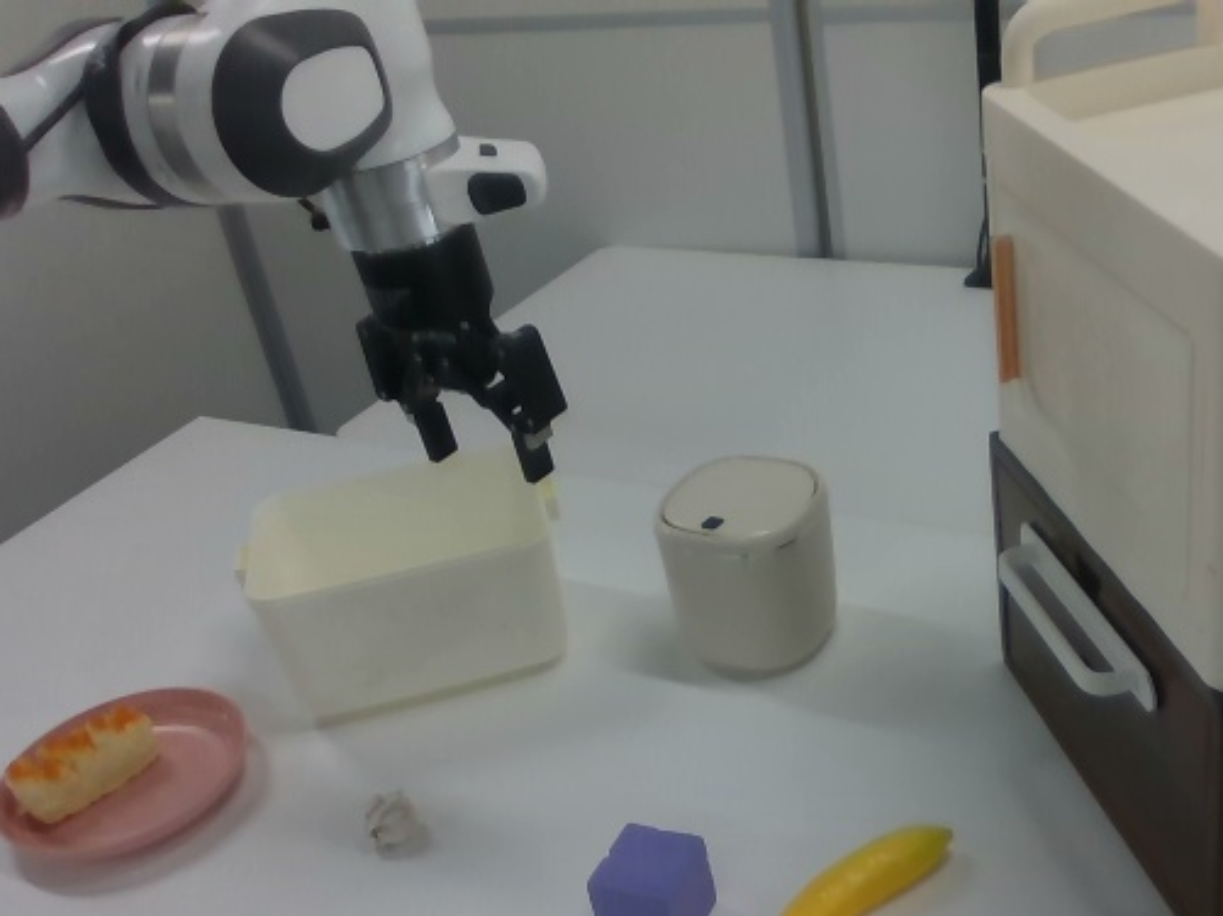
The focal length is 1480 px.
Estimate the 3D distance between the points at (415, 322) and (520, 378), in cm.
7.0
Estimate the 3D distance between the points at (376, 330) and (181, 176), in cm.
20.6
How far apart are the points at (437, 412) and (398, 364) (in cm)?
4.1
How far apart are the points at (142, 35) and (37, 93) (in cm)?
6.1
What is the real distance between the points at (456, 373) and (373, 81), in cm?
19.3
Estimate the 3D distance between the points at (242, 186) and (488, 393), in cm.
20.7
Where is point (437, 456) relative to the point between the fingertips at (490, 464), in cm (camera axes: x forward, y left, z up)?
1.8, 4.0, 0.6
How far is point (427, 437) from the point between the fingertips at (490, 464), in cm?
4.8
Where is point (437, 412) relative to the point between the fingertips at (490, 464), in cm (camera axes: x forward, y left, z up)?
1.1, 3.8, 3.5
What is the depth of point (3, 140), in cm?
73.2
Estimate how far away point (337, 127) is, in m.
0.76
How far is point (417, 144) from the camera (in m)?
0.84
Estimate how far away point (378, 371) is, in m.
0.98
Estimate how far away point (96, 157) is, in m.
0.77
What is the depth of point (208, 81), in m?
0.72
